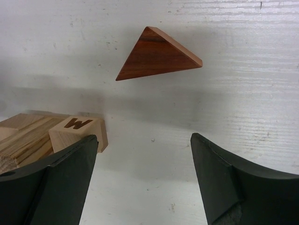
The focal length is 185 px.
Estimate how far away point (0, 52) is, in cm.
17.9
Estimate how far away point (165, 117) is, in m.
0.161
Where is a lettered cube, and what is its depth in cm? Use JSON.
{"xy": [77, 131], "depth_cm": 14.2}
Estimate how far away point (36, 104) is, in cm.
19.4
